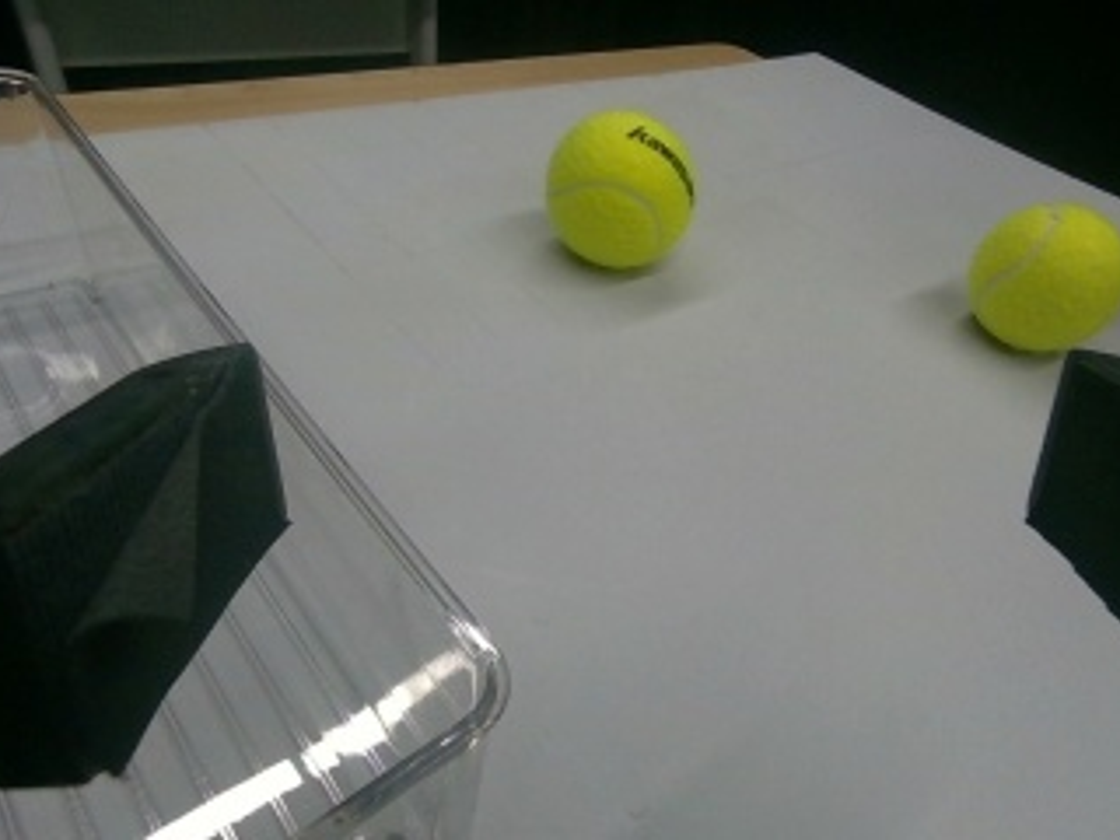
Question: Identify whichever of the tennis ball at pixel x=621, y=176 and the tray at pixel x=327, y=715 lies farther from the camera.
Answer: tennis ball

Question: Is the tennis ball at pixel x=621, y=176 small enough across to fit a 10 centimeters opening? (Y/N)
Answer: Y

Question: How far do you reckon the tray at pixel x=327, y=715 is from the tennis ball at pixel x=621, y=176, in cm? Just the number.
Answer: 22.3

